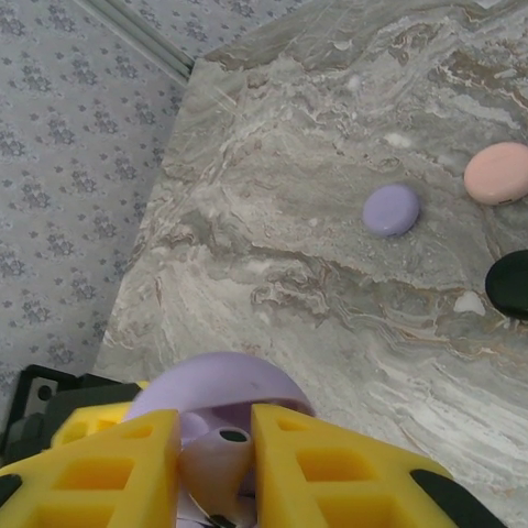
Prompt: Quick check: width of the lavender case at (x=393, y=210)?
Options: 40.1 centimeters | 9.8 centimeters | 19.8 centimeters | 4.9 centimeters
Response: 4.9 centimeters

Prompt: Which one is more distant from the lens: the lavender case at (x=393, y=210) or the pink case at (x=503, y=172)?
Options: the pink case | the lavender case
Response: the lavender case

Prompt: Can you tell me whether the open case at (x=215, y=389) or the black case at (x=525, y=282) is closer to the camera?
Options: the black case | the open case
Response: the open case

